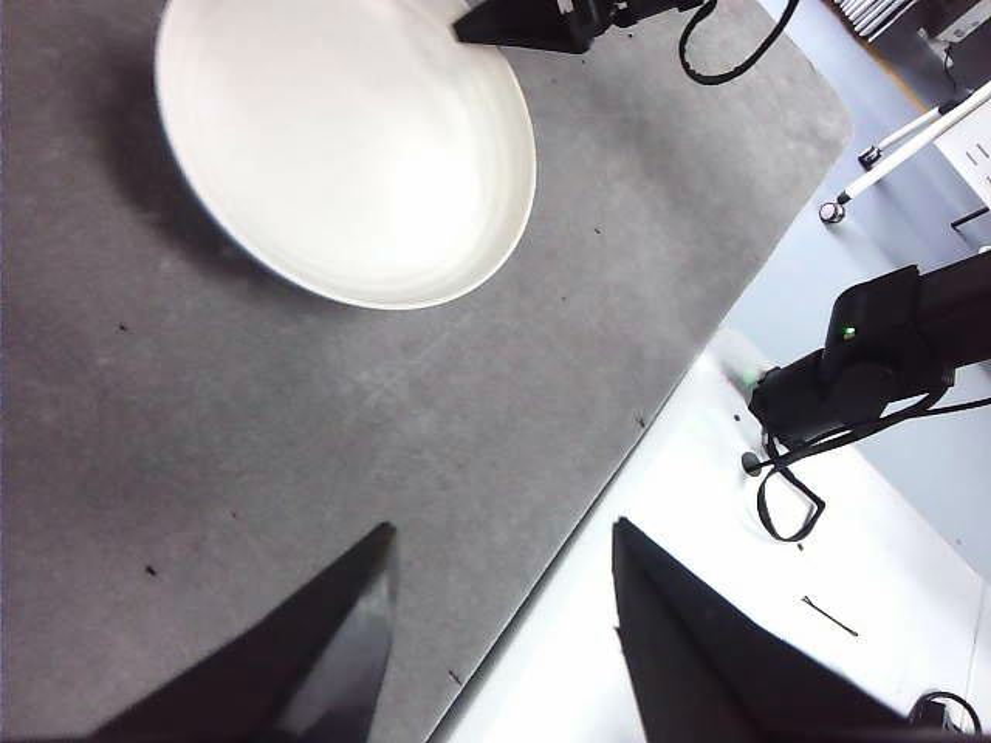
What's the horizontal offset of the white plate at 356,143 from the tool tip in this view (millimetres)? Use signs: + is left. 100
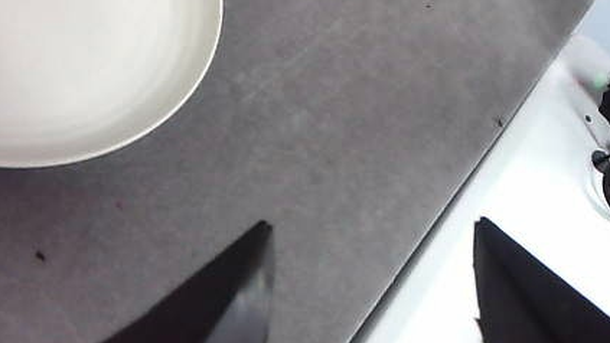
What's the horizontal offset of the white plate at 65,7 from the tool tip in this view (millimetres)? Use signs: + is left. 166
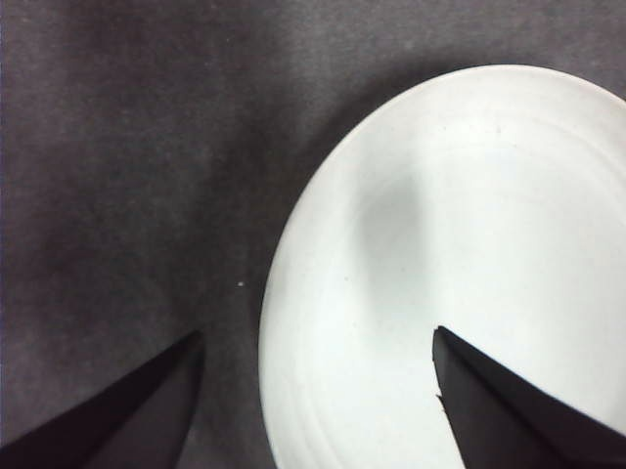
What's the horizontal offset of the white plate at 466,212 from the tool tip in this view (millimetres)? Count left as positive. -62
